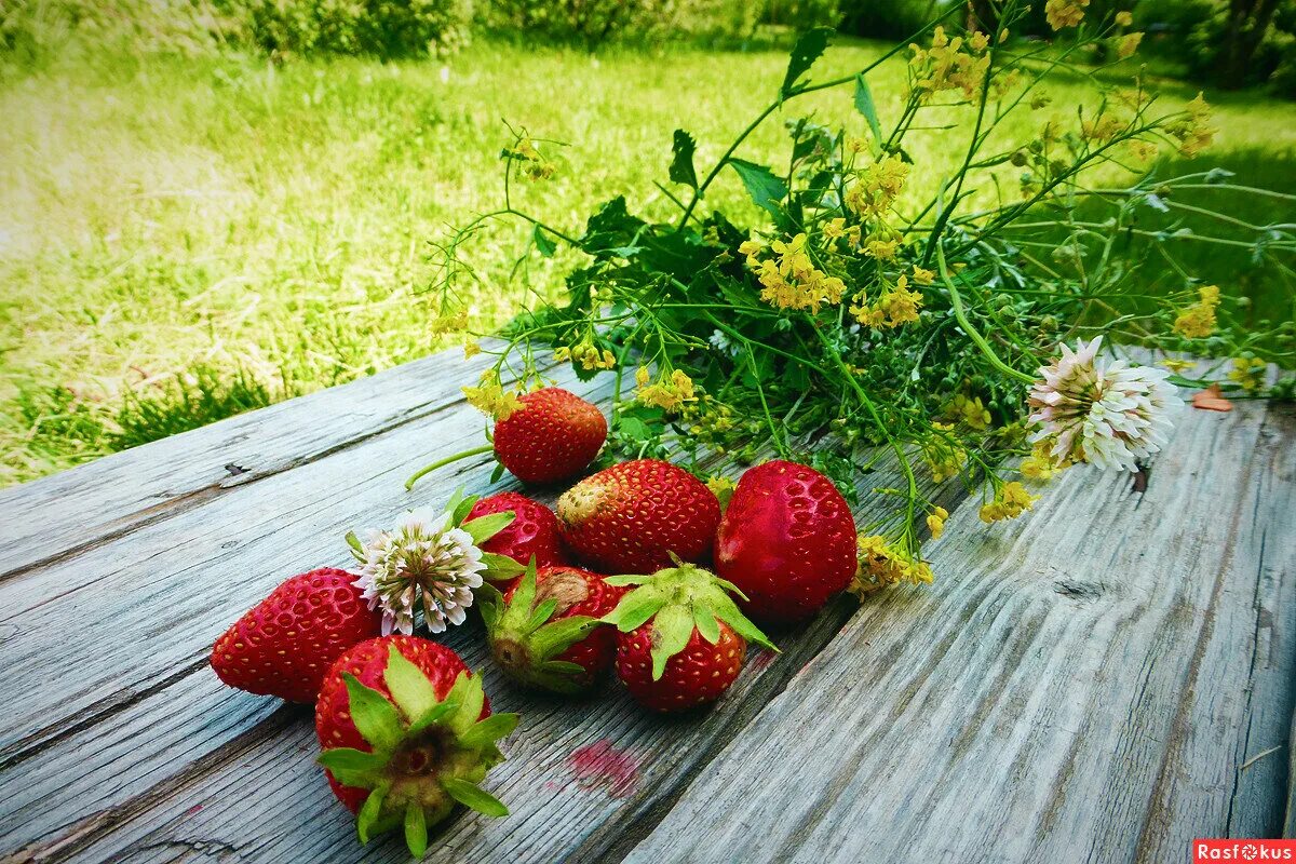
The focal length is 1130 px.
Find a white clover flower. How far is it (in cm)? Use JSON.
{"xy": [1102, 409], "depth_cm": 24.2}
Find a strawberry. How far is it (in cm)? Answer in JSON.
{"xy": [540, 436], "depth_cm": 29.5}
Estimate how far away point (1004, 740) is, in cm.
22.1
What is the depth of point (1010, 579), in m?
0.27
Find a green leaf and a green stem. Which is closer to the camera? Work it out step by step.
Green leaf: at (408, 686), depth ≈ 19.9 cm
Green stem: at (968, 324), depth ≈ 26.7 cm
Depths: 19.9 < 26.7
Answer: green leaf
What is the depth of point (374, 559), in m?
0.24
